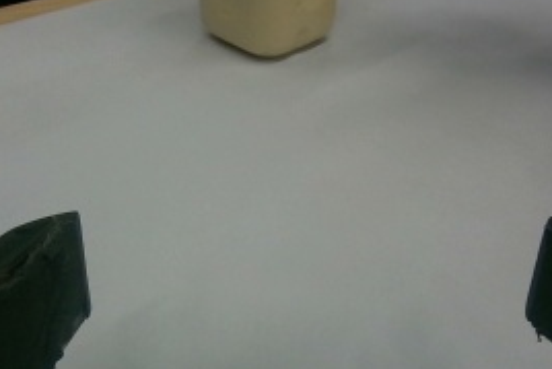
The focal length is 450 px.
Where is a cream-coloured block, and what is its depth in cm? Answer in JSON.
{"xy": [266, 5], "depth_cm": 29.0}
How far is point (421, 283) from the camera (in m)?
0.19
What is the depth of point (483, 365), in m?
0.16
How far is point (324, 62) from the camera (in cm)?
32.5
